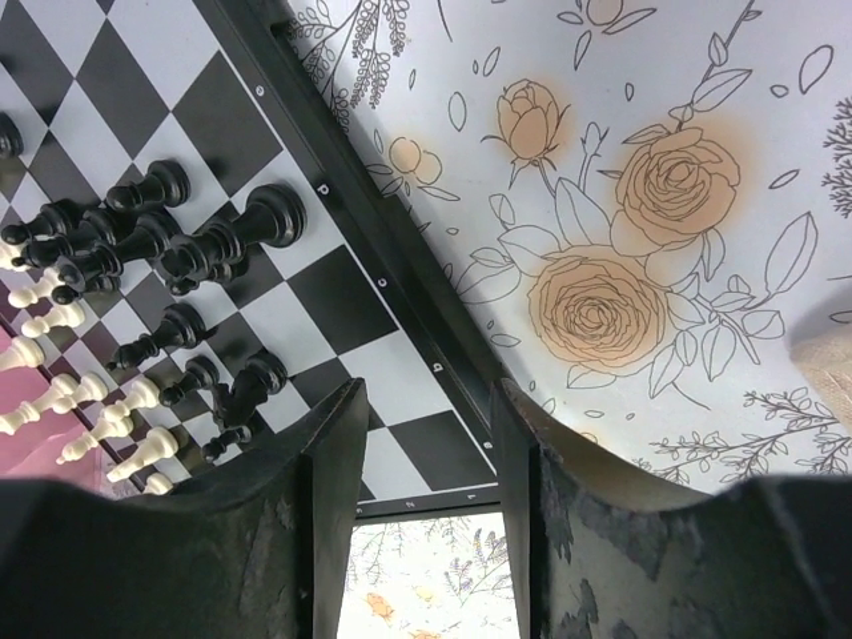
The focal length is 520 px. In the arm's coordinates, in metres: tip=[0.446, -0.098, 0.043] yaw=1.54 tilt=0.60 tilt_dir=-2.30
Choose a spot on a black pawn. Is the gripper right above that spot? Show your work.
Black pawn: pixel (164, 187)
Spot straight below the gripper: (450, 364)
Error right in the image ≈ -0.100 m
Error up in the image ≈ 0.048 m
Image right, in the arm's axes = (cos(yaw), sin(yaw)) = (cos(1.54), sin(1.54)) = (0.031, 1.000)
Image up, in the arm's axes = (-sin(yaw), cos(yaw)) = (-1.000, 0.031)
Move = error right × image right + error up × image up = -0.100 × (0.031, 1.000) + 0.048 × (-1.000, 0.031) = (-0.051, -0.099) m
New position = tip + move = (0.446, -0.098) + (-0.051, -0.099) = (0.395, -0.197) m
Distance to move = √((-0.051)² + (-0.099)²) = 0.111 m
Lined up (within 0.02 m)? 0.111 ≥ 0.02, so no
